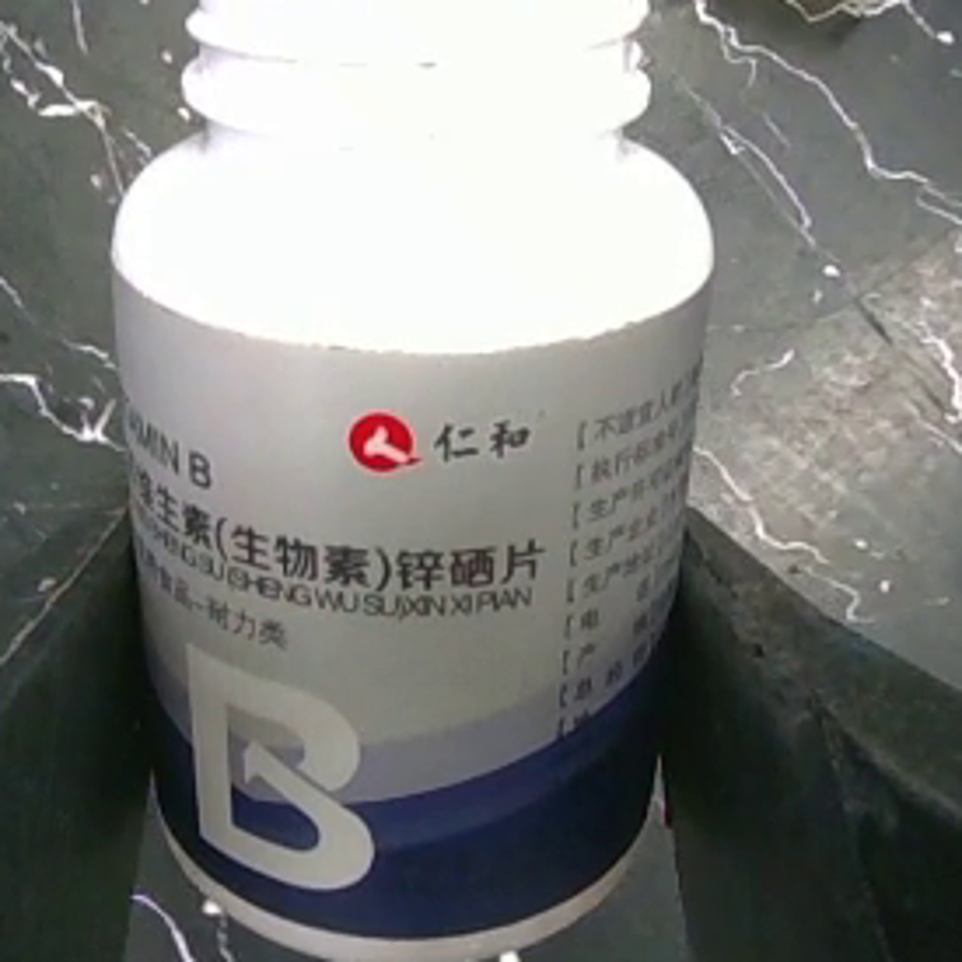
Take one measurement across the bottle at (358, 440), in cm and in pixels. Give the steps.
Actual size ≈ 4.5 cm
Endpoints: (127, 440), (690, 440)
Size in the image = 690 - 127 = 563 px
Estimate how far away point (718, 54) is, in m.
0.25
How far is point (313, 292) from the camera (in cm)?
9.6
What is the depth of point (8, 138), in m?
0.24
